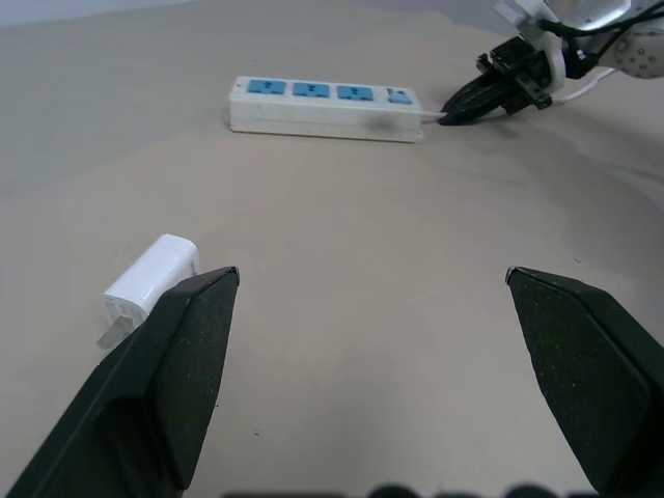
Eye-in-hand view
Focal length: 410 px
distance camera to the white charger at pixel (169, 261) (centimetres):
19.3
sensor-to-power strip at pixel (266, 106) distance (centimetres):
35.2
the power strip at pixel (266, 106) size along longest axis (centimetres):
17.0
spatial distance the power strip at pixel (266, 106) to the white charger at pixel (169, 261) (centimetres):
20.7
